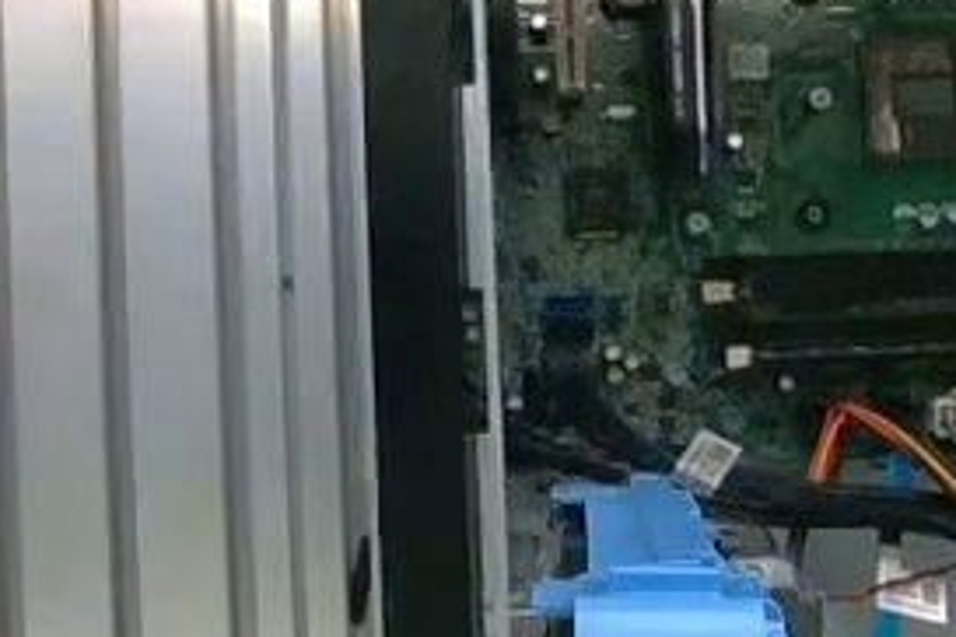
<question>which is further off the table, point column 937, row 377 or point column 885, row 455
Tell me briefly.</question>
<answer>The one that's higher is point column 885, row 455.</answer>
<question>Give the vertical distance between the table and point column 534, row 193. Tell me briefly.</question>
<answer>Point column 534, row 193 is 17 millimetres above the table.</answer>
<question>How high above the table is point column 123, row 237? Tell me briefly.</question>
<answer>Measured up from the table, point column 123, row 237 is at 0 millimetres.</answer>
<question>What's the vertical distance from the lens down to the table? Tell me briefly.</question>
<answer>The lens's height over the table is 469 millimetres.</answer>
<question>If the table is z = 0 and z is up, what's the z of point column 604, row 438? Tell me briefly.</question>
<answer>Point column 604, row 438 is 30 millimetres above the table.</answer>
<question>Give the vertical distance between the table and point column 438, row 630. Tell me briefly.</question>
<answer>Relative to the table, the height of point column 438, row 630 is 172 millimetres.</answer>
